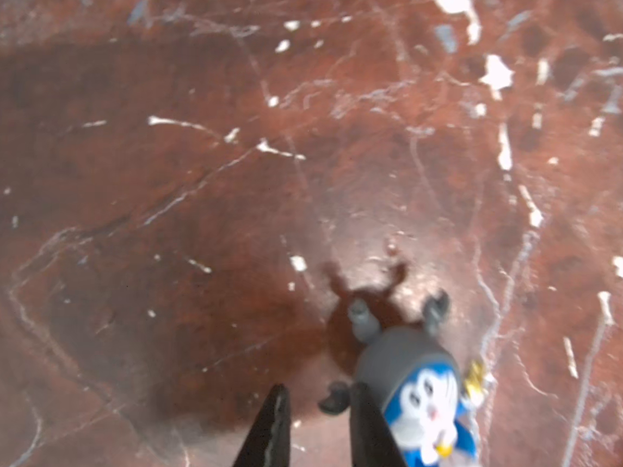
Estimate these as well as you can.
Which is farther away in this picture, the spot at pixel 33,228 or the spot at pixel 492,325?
The spot at pixel 492,325
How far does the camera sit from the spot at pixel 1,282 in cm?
10.1 cm
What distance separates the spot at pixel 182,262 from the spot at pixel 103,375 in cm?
3.8 cm
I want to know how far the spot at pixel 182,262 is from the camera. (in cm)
10.7 cm
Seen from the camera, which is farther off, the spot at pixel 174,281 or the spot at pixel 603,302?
The spot at pixel 603,302
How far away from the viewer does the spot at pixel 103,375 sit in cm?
11.0 cm
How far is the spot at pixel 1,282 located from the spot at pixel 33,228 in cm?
1.6 cm
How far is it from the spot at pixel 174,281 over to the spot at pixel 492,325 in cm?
10.4 cm
